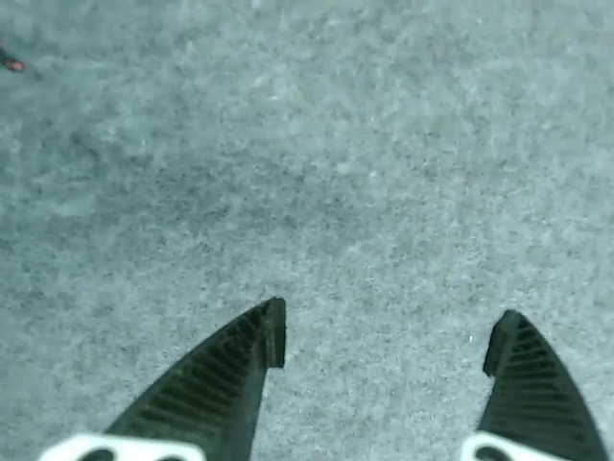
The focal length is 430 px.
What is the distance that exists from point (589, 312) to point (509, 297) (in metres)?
0.033

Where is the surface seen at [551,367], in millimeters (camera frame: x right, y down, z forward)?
(53, 31, 98)

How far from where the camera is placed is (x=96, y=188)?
166 mm

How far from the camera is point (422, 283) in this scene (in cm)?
17.3

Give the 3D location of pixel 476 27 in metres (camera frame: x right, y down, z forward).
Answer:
(0.058, -0.075, 0.159)

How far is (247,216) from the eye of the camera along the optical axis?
0.168 m

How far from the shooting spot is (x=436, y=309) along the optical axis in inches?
6.89

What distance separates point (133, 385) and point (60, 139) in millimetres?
102

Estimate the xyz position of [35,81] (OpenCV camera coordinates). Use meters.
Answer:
(-0.105, -0.056, 0.161)

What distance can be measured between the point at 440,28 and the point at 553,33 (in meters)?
0.042

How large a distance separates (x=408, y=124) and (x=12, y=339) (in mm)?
180

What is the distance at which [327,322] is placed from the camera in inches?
6.91

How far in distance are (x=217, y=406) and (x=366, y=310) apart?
0.097 meters

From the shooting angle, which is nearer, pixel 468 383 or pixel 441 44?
pixel 441 44

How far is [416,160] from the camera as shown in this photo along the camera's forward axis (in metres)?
0.164

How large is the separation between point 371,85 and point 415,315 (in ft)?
0.300

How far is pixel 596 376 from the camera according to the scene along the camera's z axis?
179 mm

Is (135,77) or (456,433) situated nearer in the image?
(135,77)

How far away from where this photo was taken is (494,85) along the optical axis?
16.2cm

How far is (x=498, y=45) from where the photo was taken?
0.525 feet
